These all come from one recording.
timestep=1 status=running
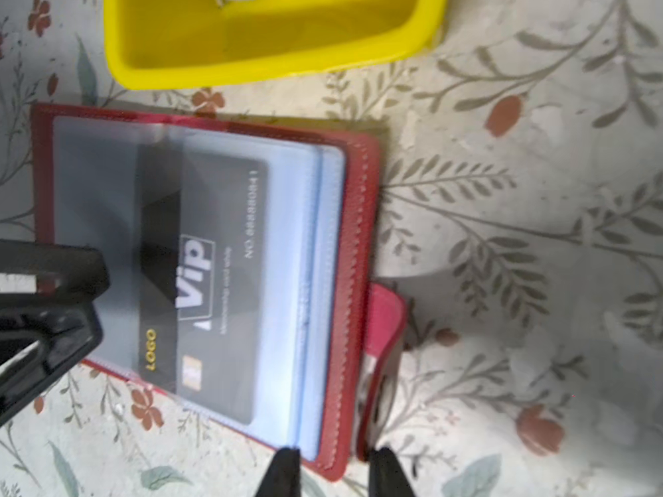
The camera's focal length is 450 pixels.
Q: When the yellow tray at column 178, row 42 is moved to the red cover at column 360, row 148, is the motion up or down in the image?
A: Down
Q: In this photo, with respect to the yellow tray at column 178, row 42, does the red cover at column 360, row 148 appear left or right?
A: Right
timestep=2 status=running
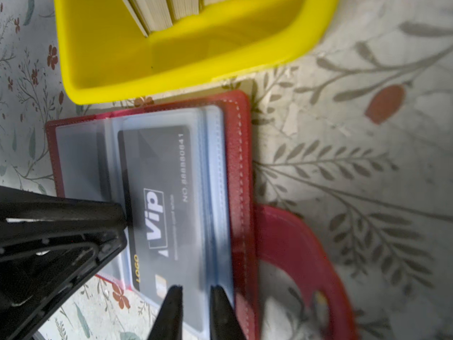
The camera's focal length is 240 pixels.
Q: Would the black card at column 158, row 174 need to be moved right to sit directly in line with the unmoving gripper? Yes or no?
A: Yes
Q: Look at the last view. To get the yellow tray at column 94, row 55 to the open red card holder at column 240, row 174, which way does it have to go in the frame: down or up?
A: Down
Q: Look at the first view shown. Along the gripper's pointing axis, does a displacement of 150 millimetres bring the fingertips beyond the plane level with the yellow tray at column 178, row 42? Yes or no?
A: Yes
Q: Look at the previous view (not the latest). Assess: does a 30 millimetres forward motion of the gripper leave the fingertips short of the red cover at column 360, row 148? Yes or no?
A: Yes
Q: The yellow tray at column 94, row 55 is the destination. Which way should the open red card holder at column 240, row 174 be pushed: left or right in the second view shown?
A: Left
